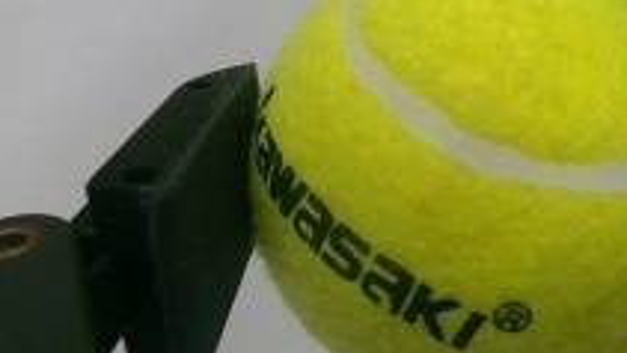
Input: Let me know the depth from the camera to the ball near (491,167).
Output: approx. 3.0 inches
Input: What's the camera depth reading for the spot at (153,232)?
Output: approx. 3.2 inches
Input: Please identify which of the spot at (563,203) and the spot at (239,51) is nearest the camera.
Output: the spot at (563,203)
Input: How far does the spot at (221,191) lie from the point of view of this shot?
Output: approx. 3.8 inches
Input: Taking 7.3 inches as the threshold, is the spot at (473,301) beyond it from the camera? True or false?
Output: false
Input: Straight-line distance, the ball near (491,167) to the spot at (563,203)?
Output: approx. 0.4 inches
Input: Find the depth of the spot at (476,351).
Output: approx. 3.2 inches
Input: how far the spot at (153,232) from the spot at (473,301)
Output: approx. 1.5 inches
